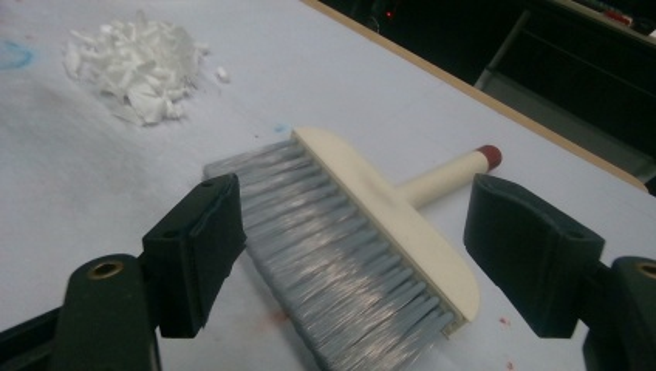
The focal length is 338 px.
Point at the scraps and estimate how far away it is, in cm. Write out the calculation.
Position in the image: (142, 65)
Edges: (69, 41), (190, 87)
Size in the image = sqrt((190 - 69)^2 + (87 - 41)^2) = 129 px
Real size: about 10.7 cm
Depth = focal length * real size / size in the image = 338 * 10.7 / 129 = 28.0 cm
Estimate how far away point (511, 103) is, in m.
1.532
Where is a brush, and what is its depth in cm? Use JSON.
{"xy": [364, 232], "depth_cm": 19.8}
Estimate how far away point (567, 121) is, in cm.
142.2
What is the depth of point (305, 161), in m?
0.228
